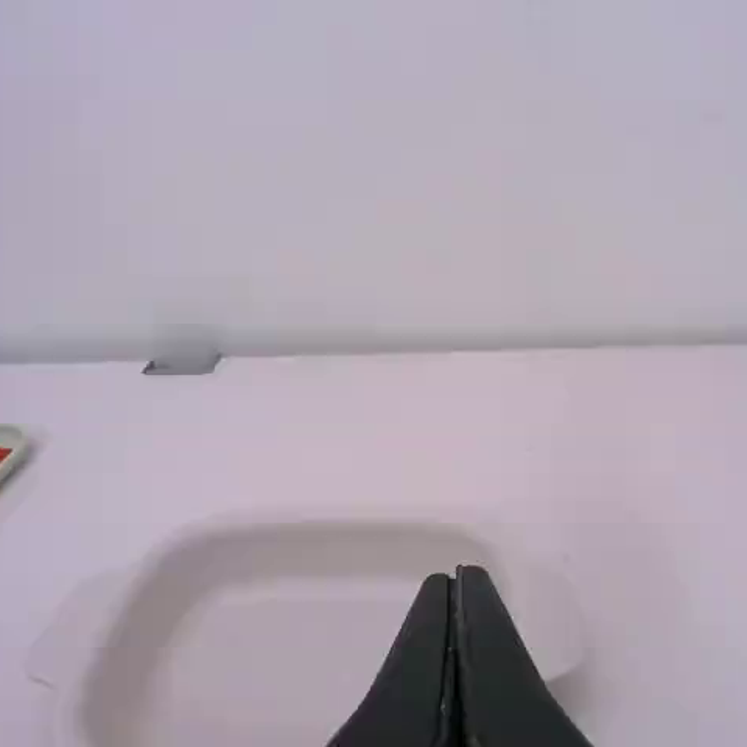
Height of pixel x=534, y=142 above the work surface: 185 mm
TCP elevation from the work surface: 195 mm
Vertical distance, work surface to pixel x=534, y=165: 166 mm
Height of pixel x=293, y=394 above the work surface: 0 mm
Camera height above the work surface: 273 mm
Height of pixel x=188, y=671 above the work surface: 0 mm
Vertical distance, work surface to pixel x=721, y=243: 95 mm
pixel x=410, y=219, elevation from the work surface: 122 mm
